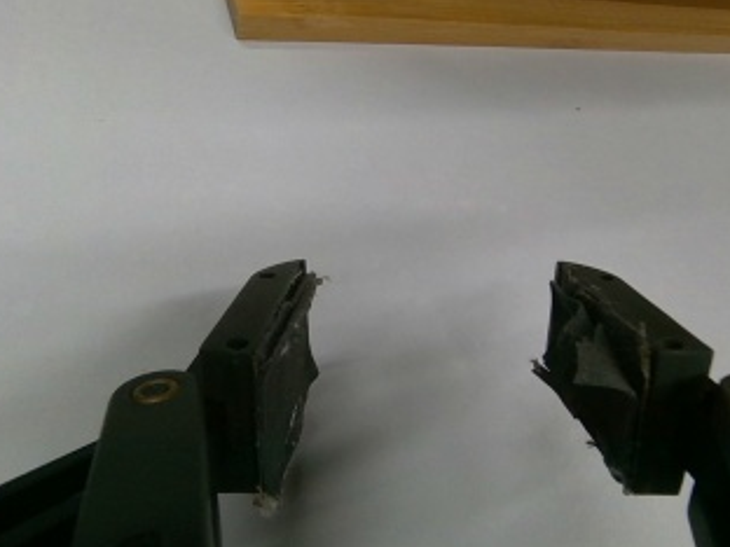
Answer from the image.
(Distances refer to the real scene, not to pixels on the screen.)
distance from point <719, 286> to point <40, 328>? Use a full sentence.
Measured in 3D, the distance from point <719, 286> to point <40, 328> is 0.207 m.
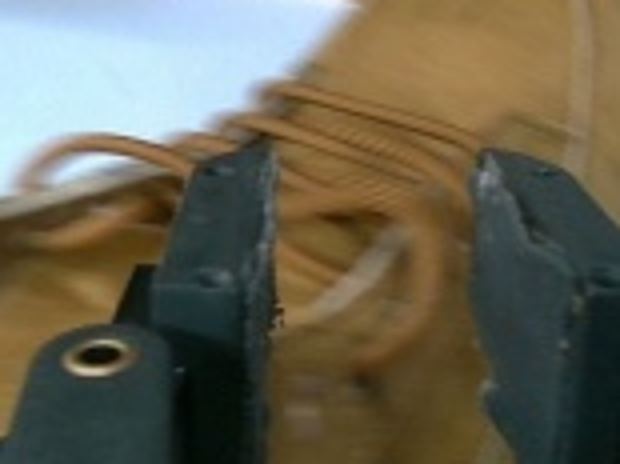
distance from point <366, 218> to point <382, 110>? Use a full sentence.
Measured in 3D, the distance from point <366, 218> to point <382, 110> is 0.036 m.
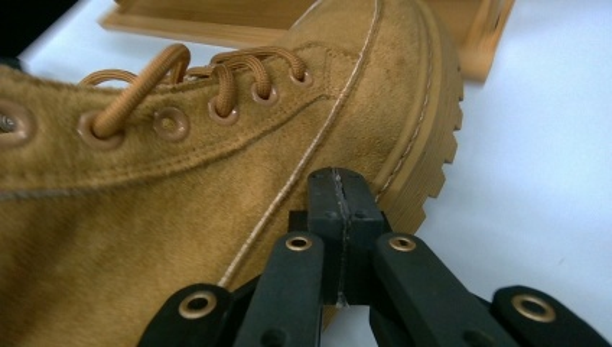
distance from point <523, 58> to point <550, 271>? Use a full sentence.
Measured in 3D, the distance from point <523, 58> to point <550, 271> is 0.135 m.
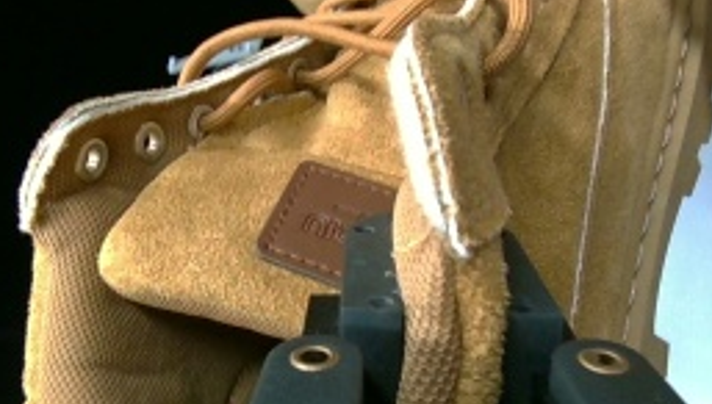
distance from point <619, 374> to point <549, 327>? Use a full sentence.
Measured in 3D, the distance from point <619, 374> to point <549, 327> is 0.012 m.
